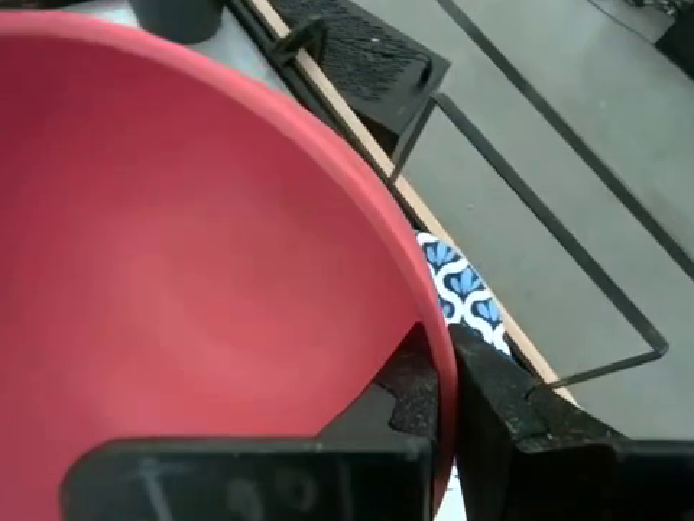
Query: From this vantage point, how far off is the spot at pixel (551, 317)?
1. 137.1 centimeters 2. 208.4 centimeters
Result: 1
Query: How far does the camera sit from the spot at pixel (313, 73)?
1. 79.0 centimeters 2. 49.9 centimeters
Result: 2
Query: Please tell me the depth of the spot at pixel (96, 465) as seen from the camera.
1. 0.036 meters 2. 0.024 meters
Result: 1
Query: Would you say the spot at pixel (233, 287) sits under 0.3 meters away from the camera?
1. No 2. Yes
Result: 2
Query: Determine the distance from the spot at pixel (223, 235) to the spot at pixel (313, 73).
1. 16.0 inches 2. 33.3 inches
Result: 1
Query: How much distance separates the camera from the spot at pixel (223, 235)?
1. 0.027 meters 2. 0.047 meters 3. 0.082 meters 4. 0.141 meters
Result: 4
